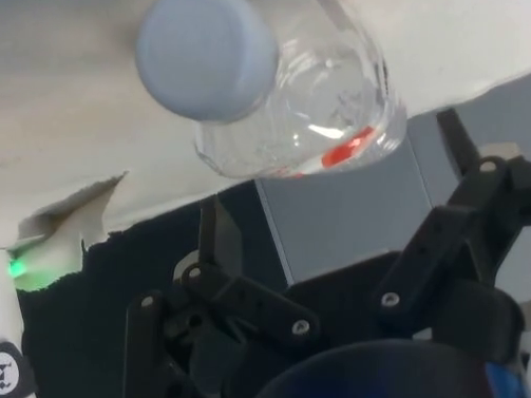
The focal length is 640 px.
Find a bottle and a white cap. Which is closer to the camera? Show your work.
Bottle: at (285, 96), depth: about 18.9 cm
White cap: at (207, 51), depth: about 15.2 cm
Depths: 15.2 < 18.9
Answer: white cap
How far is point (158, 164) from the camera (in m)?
0.520
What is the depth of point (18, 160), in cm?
35.1
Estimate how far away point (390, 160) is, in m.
1.433
